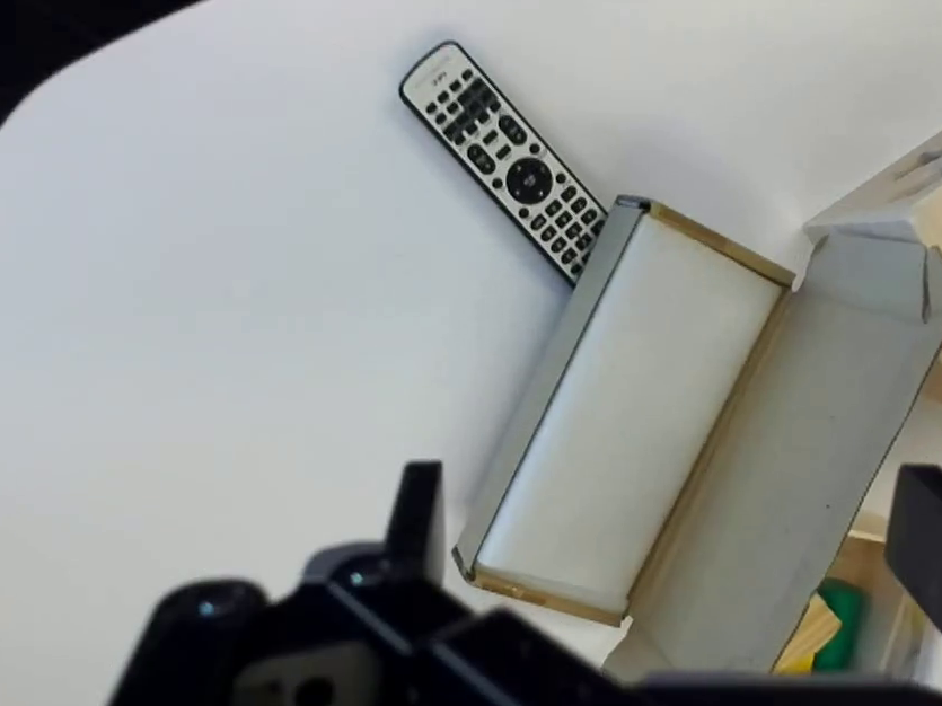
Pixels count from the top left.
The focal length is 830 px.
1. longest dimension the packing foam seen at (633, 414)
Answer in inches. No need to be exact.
It comes to about 10 in.
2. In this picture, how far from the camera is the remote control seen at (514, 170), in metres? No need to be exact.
0.54 m from the camera.
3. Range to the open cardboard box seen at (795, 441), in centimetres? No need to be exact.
50 cm or so.
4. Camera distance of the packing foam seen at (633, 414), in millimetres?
Somewhere near 536 mm.
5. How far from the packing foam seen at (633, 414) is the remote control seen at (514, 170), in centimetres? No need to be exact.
roughly 18 cm
